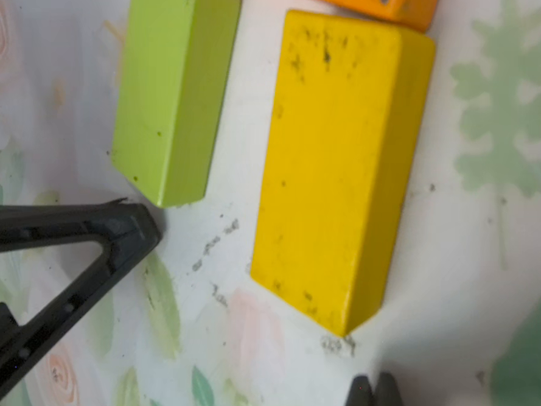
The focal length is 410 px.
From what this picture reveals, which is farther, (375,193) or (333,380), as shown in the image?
(333,380)

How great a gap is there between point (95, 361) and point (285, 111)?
6.89 inches

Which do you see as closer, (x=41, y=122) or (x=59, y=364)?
(x=41, y=122)

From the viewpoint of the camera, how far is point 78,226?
0.160 m

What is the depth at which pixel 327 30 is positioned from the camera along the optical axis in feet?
0.249

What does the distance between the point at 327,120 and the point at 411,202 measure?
0.025m

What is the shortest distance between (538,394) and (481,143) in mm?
45

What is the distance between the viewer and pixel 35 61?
220 millimetres

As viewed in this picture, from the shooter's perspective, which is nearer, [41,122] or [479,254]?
[479,254]

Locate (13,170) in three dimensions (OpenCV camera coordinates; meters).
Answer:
(-0.135, -0.019, 0.265)

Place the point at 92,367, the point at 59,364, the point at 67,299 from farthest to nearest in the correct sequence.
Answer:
the point at 59,364 → the point at 92,367 → the point at 67,299

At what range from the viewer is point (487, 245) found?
7.4 cm

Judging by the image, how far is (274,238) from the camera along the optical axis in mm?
96

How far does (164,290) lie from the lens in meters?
0.166

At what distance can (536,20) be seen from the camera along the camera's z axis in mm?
59

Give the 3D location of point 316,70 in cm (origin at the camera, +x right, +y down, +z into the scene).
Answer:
(0.9, -2.5, 8.0)

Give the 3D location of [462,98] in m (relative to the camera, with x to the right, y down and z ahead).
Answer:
(0.037, -0.019, 0.072)

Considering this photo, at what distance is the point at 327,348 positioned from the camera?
0.363ft

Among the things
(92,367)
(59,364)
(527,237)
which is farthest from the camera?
(59,364)

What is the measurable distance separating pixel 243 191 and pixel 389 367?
0.060m

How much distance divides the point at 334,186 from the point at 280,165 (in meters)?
0.015

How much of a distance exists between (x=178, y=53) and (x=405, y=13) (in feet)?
0.212

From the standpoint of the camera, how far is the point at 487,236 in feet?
0.240
